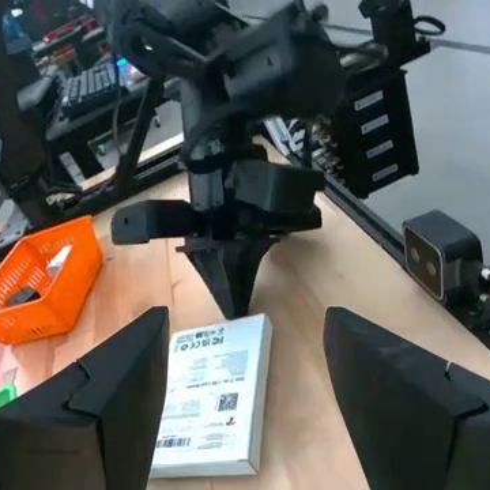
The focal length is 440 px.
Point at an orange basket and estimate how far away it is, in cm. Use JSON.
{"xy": [18, 324], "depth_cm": 44.7}
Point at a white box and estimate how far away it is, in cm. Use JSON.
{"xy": [208, 443], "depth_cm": 26.7}
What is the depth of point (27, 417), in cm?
5.7
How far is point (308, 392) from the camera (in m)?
0.290
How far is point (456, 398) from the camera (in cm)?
6.2
